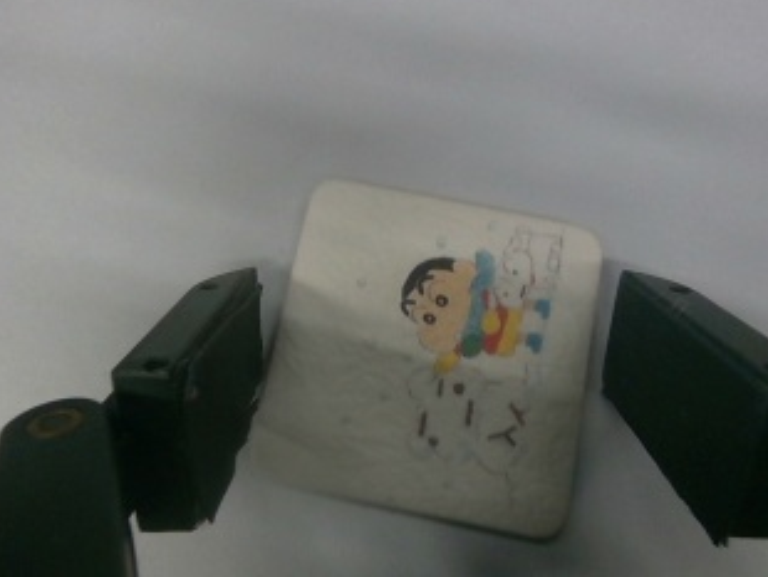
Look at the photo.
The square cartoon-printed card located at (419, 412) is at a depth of 100 millimeters.
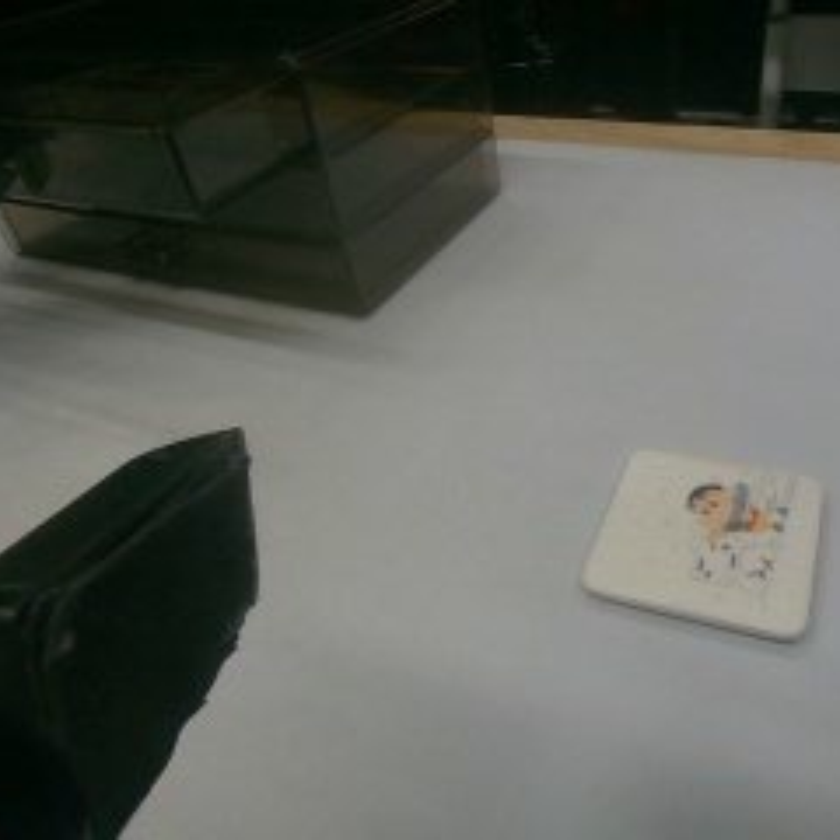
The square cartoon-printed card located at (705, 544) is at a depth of 210 millimeters.
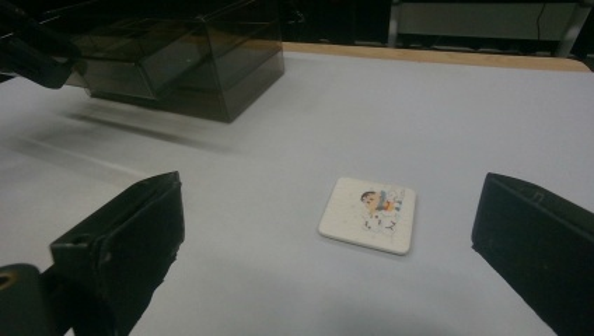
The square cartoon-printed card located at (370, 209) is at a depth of 211 millimeters.
